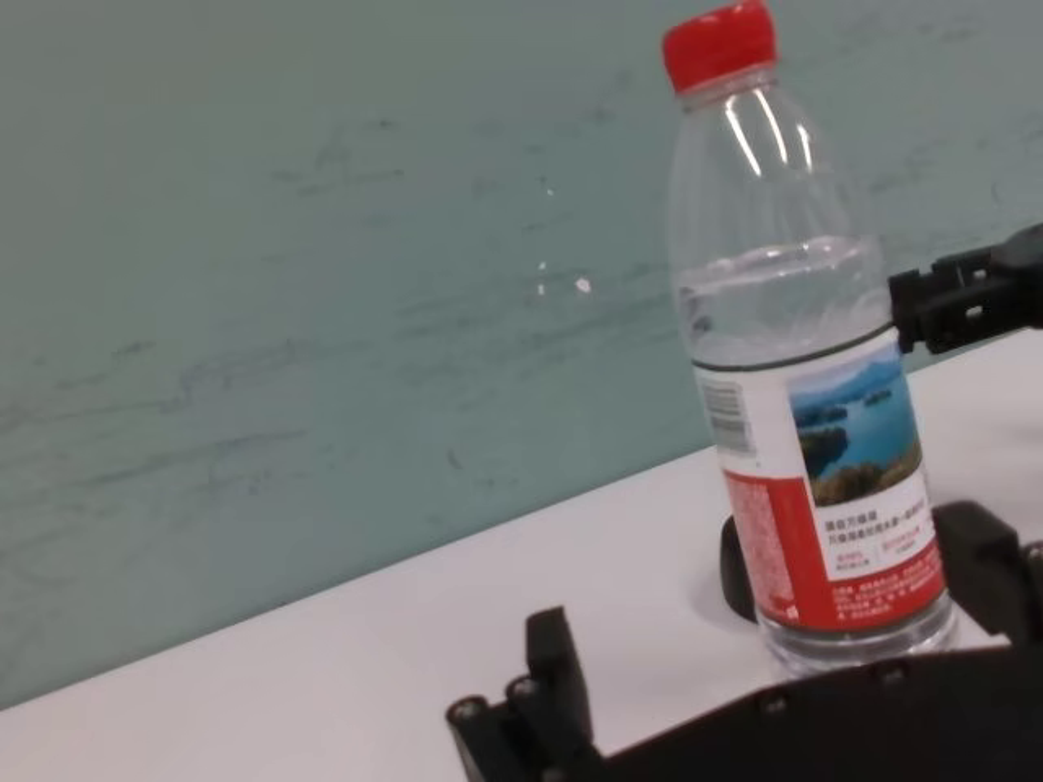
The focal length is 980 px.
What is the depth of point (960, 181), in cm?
64.9
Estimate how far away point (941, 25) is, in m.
0.624
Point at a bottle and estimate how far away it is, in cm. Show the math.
Position in the image: (776, 264)
Endpoints: (689, 356), (889, 315)
Size in pixels = √((889 - 689)² + (356 - 315)²) = 204 px
Physical size ≈ 6.0 cm
Depth = focal length · physical size / size in pixels = 980 · 6.0 / 204 = 28.8 cm
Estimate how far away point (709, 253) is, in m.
0.295
